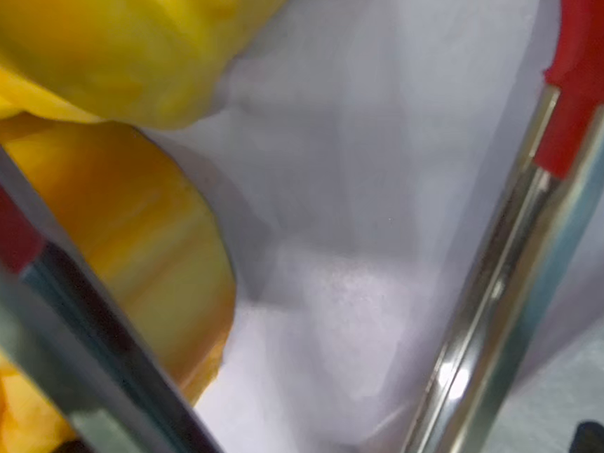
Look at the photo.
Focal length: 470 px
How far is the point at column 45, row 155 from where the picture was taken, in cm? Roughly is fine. I'd estimate 9 centimeters.
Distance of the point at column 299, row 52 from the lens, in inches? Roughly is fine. It's 4 inches away.
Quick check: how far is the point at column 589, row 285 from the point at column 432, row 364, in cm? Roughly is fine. Straight line: 4 centimeters.
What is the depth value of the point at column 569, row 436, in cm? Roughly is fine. Close to 12 centimeters.
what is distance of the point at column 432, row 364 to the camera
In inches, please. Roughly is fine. Close to 5 inches.
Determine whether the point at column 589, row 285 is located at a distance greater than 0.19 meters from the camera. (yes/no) No
